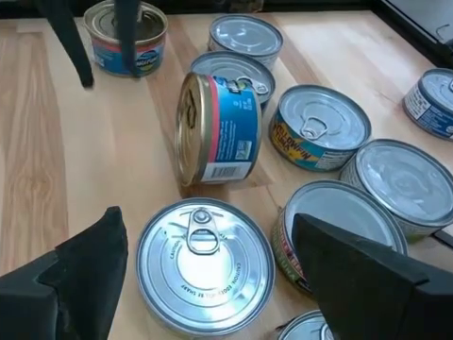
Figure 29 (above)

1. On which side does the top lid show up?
Right
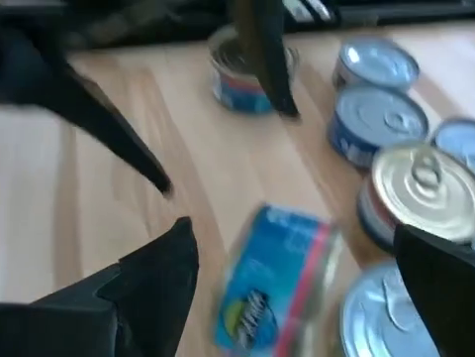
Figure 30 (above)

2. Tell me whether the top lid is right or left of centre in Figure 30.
Right
